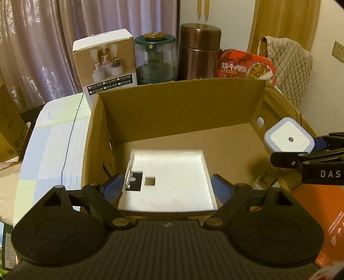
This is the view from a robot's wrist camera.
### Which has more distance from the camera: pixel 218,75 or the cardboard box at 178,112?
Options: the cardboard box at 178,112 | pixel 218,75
pixel 218,75

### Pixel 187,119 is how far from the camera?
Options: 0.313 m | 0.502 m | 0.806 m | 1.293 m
0.313 m

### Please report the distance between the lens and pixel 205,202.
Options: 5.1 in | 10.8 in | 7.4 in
5.1 in

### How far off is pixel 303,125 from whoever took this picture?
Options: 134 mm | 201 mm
201 mm

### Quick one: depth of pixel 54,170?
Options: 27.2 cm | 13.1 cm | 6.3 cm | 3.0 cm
27.2 cm

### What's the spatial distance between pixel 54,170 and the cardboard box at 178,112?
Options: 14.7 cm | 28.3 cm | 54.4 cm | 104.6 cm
28.3 cm

